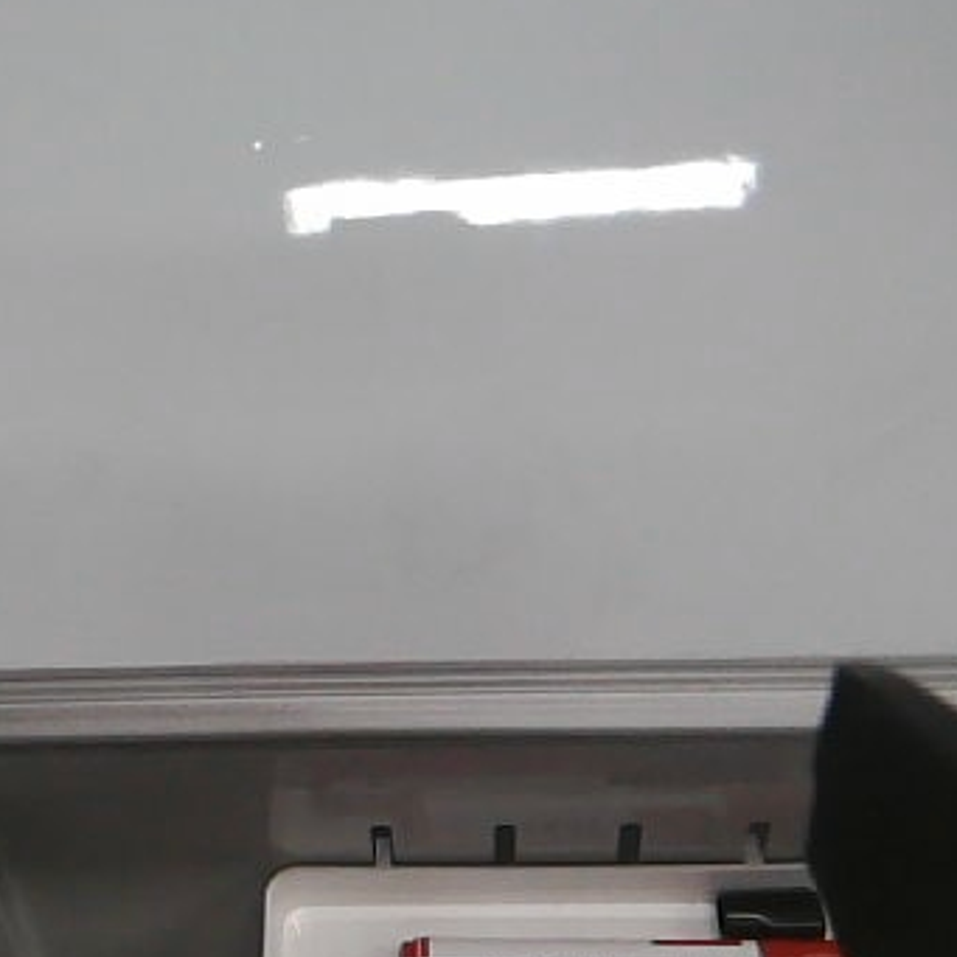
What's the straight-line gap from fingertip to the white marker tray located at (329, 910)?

36.2 centimetres.

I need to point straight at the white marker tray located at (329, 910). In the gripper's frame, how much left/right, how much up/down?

0.9 centimetres to the right; 24.4 centimetres down.

